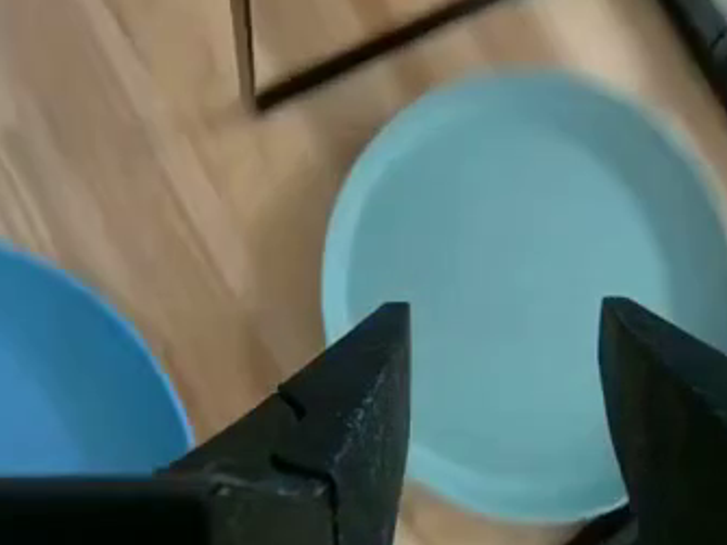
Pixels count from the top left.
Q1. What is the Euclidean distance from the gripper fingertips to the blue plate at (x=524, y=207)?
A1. Around 21.1 cm to the blue plate at (x=524, y=207).

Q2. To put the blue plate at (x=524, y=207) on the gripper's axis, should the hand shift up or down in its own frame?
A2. Go down.

